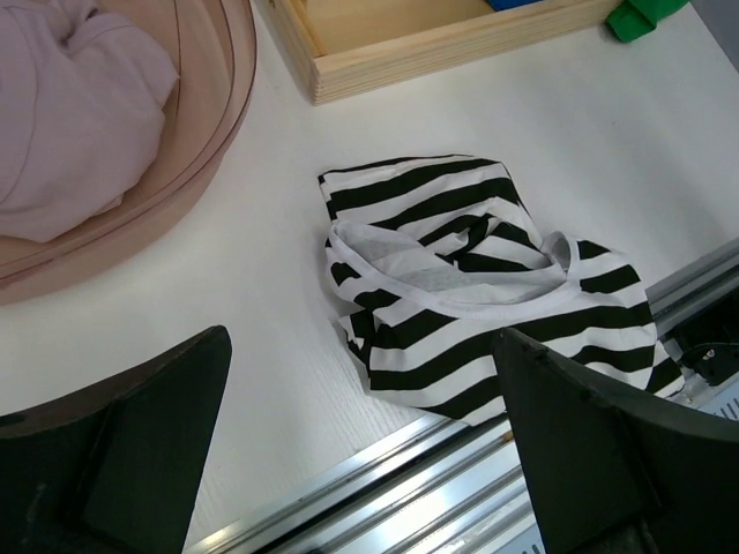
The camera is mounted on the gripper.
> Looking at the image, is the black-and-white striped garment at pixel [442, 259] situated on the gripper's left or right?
right
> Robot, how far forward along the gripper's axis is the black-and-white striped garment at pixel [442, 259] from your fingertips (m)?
0.194
